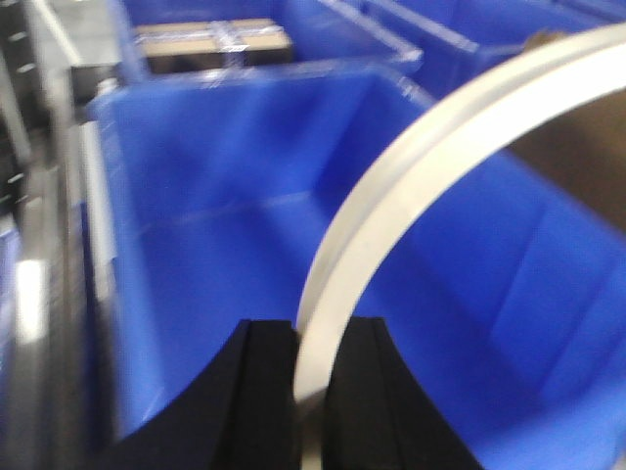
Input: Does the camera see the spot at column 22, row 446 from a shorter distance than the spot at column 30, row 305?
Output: yep
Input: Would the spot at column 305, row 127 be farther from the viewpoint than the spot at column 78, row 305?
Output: yep
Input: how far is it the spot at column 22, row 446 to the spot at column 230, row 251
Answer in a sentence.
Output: Between the spot at column 22, row 446 and the spot at column 230, row 251, the distance is 25.4 centimeters.
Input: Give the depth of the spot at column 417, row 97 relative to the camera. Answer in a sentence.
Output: From the lens, the spot at column 417, row 97 is about 51.8 centimeters away.
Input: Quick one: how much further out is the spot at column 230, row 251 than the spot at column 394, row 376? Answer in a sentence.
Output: The offset in depth of the spot at column 230, row 251 relative to the spot at column 394, row 376 is 45.1 centimeters.
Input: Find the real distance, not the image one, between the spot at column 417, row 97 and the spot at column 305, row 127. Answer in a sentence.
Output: Between the spot at column 417, row 97 and the spot at column 305, row 127, the distance is 13.2 centimeters.
